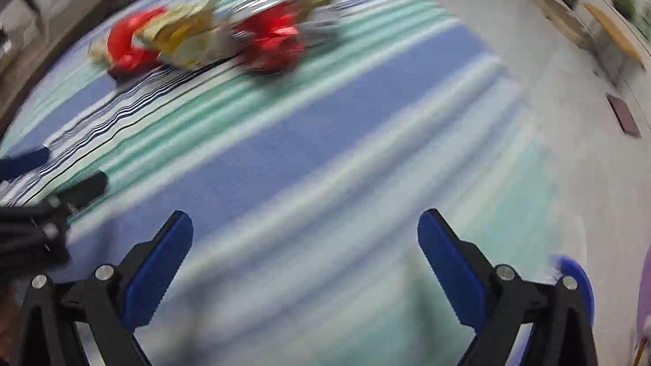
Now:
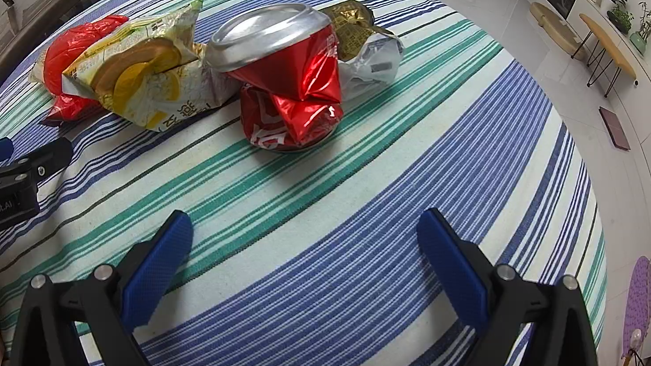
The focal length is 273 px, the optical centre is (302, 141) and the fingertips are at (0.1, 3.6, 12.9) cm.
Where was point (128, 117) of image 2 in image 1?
[175, 59]
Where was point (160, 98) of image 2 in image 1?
[195, 49]
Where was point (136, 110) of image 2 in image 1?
[180, 55]
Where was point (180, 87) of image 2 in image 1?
[207, 43]
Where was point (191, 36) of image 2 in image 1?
[212, 17]
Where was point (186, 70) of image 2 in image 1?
[210, 34]
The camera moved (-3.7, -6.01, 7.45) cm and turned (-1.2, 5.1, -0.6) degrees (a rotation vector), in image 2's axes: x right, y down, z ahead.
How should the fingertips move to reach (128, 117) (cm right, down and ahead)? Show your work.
Match in image 1: (175, 59)
Lens distortion: too large to triangulate
Depth by eye ~ 11.0 cm
Right of the camera ~ -8.3 cm
Down from the camera ~ -1.1 cm
Offset = (right, down, depth) - fingertips = (-8.3, -1.1, 11.0) - (0.1, 3.6, 12.9) = (-8.4, -4.7, -1.9) cm
Would closing now pinch that exact spot? no
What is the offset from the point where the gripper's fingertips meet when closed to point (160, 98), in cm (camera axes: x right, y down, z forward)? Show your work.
Match in image 1: (195, 49)
Lens distortion: too large to triangulate
Depth by eye ~ 11.9 cm
Right of the camera ~ -6.9 cm
Down from the camera ~ -2.1 cm
Offset = (right, down, depth) - fingertips = (-6.9, -2.1, 11.9) - (0.1, 3.6, 12.9) = (-7.0, -5.7, -1.0) cm
Would closing now pinch that exact spot? no
